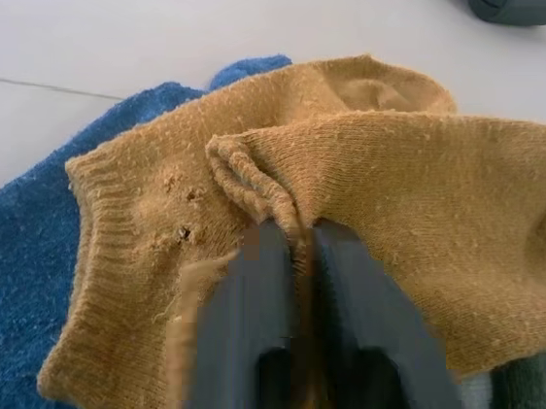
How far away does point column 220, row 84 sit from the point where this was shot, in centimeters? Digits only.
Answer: 18.2
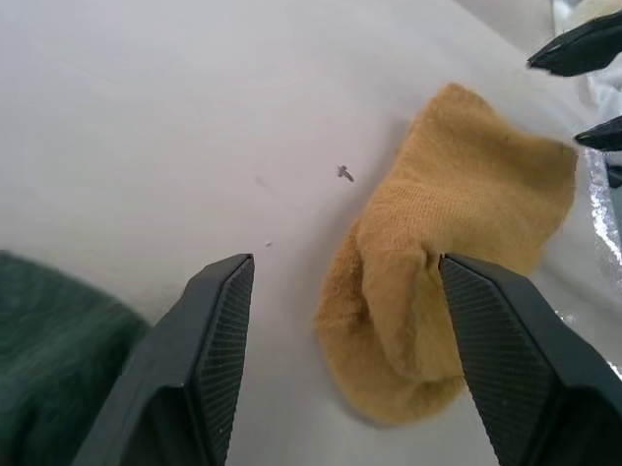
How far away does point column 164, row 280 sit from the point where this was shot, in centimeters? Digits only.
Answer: 11.2
